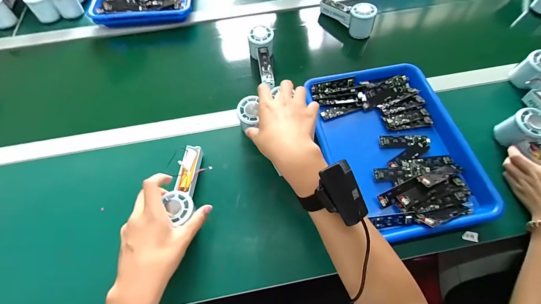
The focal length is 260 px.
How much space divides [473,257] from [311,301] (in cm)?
33.8

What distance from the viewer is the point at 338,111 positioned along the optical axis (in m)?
0.524

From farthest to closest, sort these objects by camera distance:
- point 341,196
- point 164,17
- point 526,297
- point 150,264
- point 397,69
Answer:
point 164,17
point 397,69
point 526,297
point 150,264
point 341,196

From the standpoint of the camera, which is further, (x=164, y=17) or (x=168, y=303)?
(x=164, y=17)

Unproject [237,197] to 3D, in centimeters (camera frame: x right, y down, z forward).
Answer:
(-5.8, 8.1, 46.5)

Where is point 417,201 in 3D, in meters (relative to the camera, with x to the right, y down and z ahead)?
(0.237, 0.080, 0.424)

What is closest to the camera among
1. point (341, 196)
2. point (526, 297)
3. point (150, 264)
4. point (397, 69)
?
point (341, 196)

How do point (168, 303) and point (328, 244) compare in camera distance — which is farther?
point (168, 303)

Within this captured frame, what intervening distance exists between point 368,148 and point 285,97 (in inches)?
7.95

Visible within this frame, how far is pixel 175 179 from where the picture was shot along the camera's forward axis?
1.443 ft

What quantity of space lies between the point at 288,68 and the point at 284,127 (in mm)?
962

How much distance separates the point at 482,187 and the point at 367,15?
1.396ft

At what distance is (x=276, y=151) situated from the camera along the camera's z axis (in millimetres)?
342

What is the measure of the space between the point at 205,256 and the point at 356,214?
26.3 cm

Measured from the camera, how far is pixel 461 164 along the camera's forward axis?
45.5cm

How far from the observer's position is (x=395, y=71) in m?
0.544

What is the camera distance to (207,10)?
2.373 ft

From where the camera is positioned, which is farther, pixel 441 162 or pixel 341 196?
pixel 441 162

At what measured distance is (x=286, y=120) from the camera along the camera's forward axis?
0.361 meters

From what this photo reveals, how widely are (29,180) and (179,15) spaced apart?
49.3 cm

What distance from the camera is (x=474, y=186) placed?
0.437m

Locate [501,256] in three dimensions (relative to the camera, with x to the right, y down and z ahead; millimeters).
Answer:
(403, 183, 459)

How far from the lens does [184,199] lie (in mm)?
405
